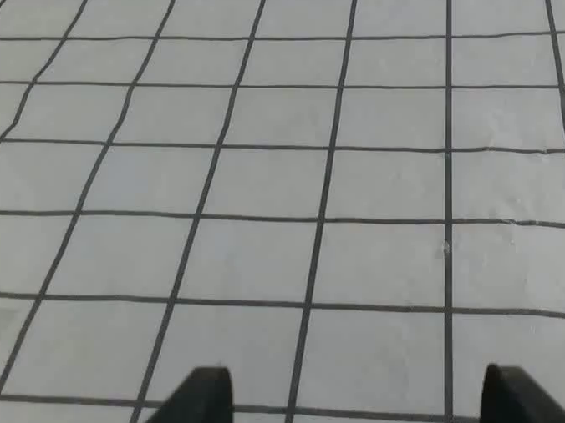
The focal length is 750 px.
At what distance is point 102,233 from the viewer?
0.28 m

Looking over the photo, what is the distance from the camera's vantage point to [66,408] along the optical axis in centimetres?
23.3

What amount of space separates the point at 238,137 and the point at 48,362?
0.12 metres

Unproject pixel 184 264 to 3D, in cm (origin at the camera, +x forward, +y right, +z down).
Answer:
(27.0, -3.5, 1.9)

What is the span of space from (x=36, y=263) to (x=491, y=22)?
0.761 feet

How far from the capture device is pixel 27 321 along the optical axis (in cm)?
26.0

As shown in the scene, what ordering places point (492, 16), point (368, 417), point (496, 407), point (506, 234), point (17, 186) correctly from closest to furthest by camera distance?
point (496, 407)
point (368, 417)
point (506, 234)
point (17, 186)
point (492, 16)

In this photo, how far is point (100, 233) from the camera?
285 millimetres

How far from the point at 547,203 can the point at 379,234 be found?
0.206 feet

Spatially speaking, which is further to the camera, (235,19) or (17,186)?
(235,19)

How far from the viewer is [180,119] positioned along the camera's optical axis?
1.076 ft

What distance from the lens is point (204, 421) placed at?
0.10m

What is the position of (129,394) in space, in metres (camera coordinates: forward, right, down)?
(0.235, -0.047, 0.056)

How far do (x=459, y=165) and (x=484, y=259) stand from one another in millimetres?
48

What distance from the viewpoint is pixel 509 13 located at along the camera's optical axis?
361 millimetres

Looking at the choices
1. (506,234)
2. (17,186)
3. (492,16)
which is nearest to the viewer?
(506,234)

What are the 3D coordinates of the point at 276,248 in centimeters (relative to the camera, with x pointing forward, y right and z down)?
(27.0, -0.2, 1.3)

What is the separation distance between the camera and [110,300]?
0.26 meters

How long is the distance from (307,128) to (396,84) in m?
0.05

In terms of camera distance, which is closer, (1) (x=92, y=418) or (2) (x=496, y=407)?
(2) (x=496, y=407)

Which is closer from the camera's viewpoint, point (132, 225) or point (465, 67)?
point (132, 225)

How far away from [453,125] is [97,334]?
161 millimetres

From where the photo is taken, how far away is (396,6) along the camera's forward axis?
37.5cm
